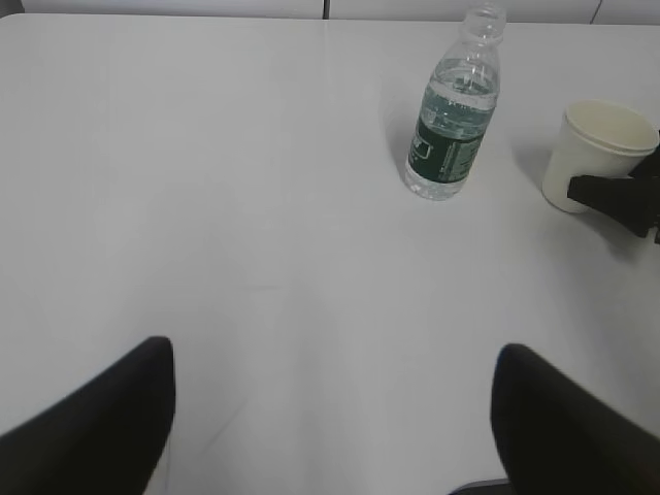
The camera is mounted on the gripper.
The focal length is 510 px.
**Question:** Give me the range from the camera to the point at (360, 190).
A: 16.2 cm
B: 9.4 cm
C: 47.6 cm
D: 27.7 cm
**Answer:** C

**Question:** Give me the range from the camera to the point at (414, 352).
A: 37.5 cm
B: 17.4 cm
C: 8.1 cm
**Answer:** A

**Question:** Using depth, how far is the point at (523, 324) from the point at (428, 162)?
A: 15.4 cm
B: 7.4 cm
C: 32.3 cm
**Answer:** A

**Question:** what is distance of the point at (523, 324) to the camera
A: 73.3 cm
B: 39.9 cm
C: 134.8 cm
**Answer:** B

